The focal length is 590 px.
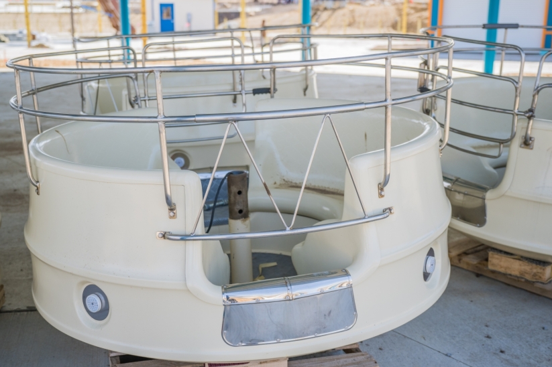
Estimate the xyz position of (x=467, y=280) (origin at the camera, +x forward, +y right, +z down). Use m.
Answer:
(4.01, 1.27, 0.65)

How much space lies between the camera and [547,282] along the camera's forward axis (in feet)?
12.2

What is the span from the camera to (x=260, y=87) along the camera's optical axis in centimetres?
567

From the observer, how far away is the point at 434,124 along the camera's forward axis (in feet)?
10.4

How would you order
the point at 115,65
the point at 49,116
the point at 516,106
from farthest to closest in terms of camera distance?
the point at 115,65
the point at 516,106
the point at 49,116

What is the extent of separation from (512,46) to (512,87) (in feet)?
4.81

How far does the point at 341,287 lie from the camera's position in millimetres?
2470

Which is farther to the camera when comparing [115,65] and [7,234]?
[115,65]

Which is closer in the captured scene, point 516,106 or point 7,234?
point 516,106

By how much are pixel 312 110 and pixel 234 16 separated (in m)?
39.2

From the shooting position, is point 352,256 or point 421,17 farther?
point 421,17

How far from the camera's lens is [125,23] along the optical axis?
12.7 metres

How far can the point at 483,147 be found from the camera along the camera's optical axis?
16.9ft

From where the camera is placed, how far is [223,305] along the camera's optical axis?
2.37 m

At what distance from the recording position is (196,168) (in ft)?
16.6

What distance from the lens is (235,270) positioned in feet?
10.1

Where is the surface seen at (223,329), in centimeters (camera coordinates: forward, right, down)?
(240, -21, 59)

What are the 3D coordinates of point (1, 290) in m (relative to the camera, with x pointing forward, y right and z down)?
(3.55, -1.67, 0.65)

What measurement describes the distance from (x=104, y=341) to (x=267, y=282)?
0.77m

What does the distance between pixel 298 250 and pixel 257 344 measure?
2.84ft

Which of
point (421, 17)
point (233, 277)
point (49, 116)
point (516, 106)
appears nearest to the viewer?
point (49, 116)

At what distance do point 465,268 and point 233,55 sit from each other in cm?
318

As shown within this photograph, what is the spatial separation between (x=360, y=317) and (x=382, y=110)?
1.71m
